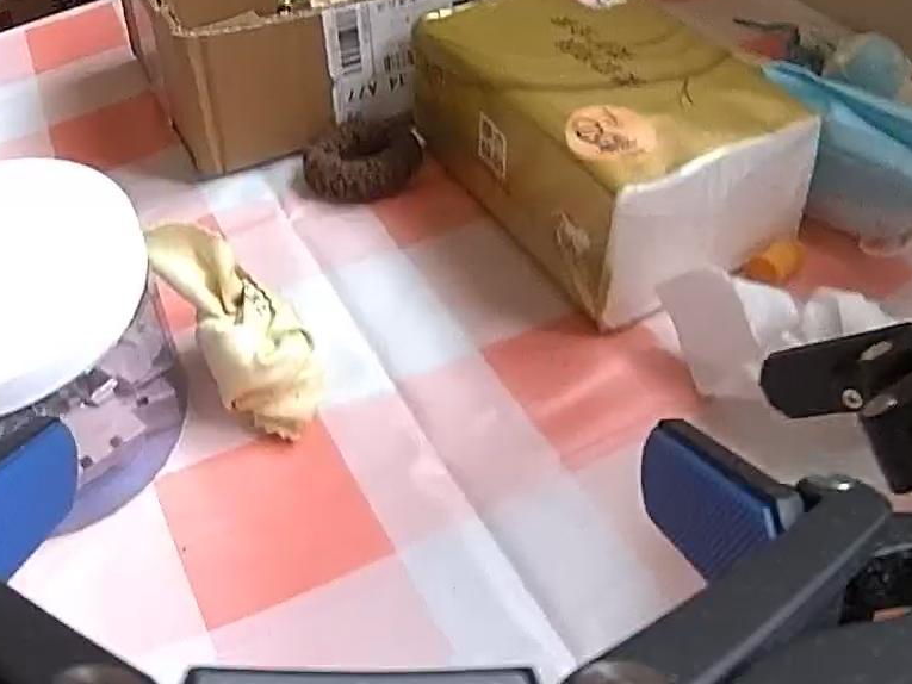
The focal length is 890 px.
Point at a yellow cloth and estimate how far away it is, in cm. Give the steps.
Pixel: (252, 335)
Endpoints: (189, 223), (301, 434)
Apparent size = √((301 - 189)² + (434 - 223)²) = 239 px
Actual size ≈ 7.5 cm
Distance from the camera = focal length · actual size / apparent size = 890 · 7.5 / 239 = 27.9 cm
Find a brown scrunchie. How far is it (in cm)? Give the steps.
Pixel: (365, 162)
Endpoints: (303, 178), (422, 144)
Apparent size = √((422 - 303)² + (178 - 144)²) = 124 px
Actual size ≈ 5.1 cm
Distance from the camera = focal length · actual size / apparent size = 890 · 5.1 / 124 = 36.6 cm
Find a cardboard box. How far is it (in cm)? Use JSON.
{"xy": [240, 85], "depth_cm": 34.6}
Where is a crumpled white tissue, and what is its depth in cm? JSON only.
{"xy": [752, 323], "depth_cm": 24.5}
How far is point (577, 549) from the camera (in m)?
0.23
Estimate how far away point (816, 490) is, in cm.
9.3
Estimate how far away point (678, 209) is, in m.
0.27
